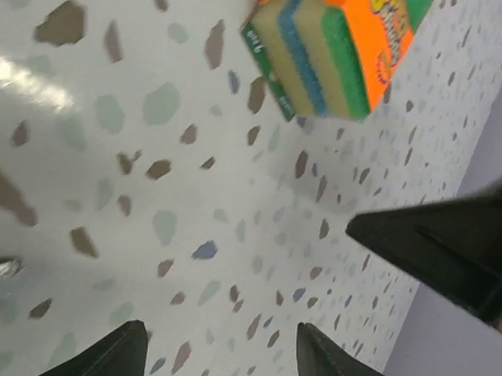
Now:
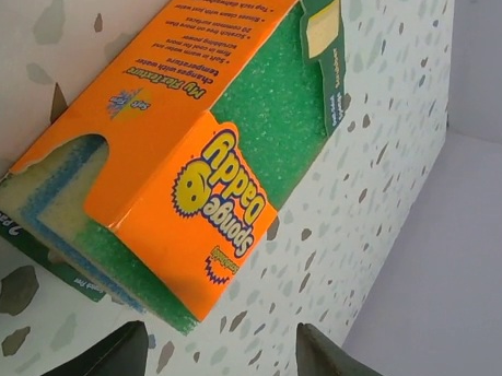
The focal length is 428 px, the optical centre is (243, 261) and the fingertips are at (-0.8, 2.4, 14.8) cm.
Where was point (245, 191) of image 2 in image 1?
[400, 8]
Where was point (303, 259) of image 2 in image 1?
[407, 131]
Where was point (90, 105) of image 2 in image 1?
out of view
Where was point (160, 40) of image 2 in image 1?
out of view
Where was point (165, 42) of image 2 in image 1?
out of view
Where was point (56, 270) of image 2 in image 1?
[272, 88]
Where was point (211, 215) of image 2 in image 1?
[384, 18]
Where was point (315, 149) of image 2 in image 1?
out of view
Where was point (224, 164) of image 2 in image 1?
out of view
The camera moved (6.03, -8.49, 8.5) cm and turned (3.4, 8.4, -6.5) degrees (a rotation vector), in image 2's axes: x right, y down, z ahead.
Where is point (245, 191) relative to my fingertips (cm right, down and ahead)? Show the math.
In image 1: (400, 8)
Lens distortion: small
Corrected for the turn = (400, 8) rotated by (-3.4, -8.4, 6.5) degrees = (352, 66)
Parallax in y = 66 - 191 = -125 px
Pixels from centre = 66 - 261 = -195 px
Depth = (focal length · move down - pixels from centre · move ahead) / parallax = (428 · (-8.49) - (-195) · 8.5) / (-125) = (-3633.72 - (-1657.5)) / (-125) = -1976.22 / (-125) = 15.8 cm
Right of the camera = (x - centre x) · depth / focal length = (245 - 243) · 15.8 / 428 = 0.1 cm
Down from the camera = (y - centre y) · depth / focal length = (191 - 261) · 15.8 / 428 = -2.6 cm
From the fingertips = (right, down, depth) - fingertips = (0.1, -2.6, 15.8) - (-0.8, 2.4, 14.8) = (0.9, -5.0, 1.0) cm
Would the fingertips close on that exact spot? no
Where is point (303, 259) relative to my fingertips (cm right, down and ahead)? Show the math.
In image 1: (407, 131)
Lens distortion: small
Corrected for the turn = (407, 131) rotated by (-3.4, -8.4, 6.5) degrees = (348, 178)
Parallax in y = 178 - 259 = -81 px
Pixels from centre = 178 - 261 = -83 px
Depth = (focal length · move down - pixels from centre · move ahead) / parallax = (428 · (-8.49) - (-83) · 8.5) / (-81) = (-3633.72 - (-705.5)) / (-81) = -2928.22 / (-81) = 36.2 cm
Right of the camera = (x - centre x) · depth / focal length = (303 - 243) · 36.2 / 428 = 5.1 cm
Down from the camera = (y - centre y) · depth / focal length = (259 - 261) · 36.2 / 428 = -0.2 cm
From the fingertips = (right, down, depth) - fingertips = (5.1, -0.2, 36.2) - (-0.8, 2.4, 14.8) = (5.9, -2.6, 21.4) cm
Would the fingertips close on that exact spot? no
